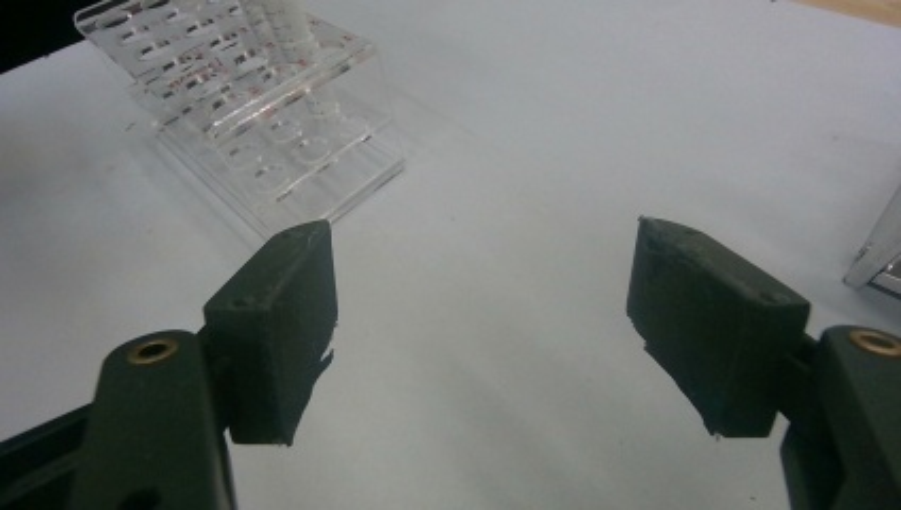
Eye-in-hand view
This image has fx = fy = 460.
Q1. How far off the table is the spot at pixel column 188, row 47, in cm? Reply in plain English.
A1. Its height is 6.7 cm.

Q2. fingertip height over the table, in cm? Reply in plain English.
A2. The drop is 7.6 cm.

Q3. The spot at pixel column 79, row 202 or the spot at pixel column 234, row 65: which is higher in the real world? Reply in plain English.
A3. The spot at pixel column 234, row 65 is higher.

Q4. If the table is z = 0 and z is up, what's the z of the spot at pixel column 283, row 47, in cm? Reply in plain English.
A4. It's 7.0 cm up.

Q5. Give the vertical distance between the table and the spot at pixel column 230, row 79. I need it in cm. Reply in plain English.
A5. Its height is 6.8 cm.

